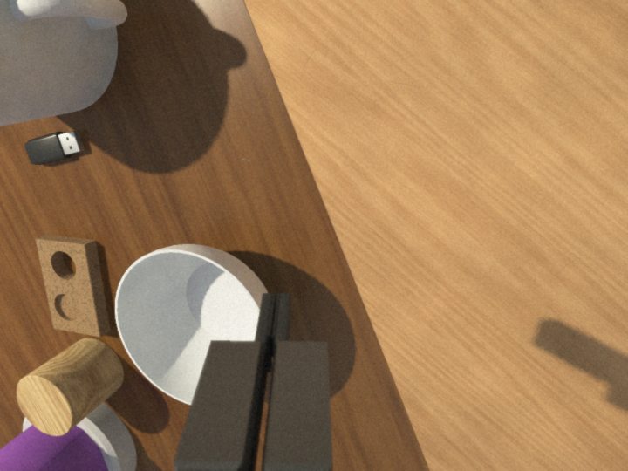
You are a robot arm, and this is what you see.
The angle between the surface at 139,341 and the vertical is 10°.
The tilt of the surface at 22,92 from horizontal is 88°.
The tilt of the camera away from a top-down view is 26°.
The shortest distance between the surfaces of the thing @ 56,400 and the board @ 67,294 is 0.8 cm.
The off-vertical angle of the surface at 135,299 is 17°.
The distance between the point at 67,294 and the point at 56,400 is 6.7 cm.
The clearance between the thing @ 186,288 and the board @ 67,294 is 4.9 cm.
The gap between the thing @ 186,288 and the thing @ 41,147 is 8.0 cm.
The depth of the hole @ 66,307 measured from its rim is 0.3 cm.
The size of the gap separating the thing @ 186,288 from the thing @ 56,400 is 5.7 cm.
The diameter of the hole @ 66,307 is 2.0 cm.
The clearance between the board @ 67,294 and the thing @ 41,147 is 4.8 cm.
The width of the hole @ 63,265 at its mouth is 2.0 cm.
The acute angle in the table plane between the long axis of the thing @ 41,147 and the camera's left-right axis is 14°.
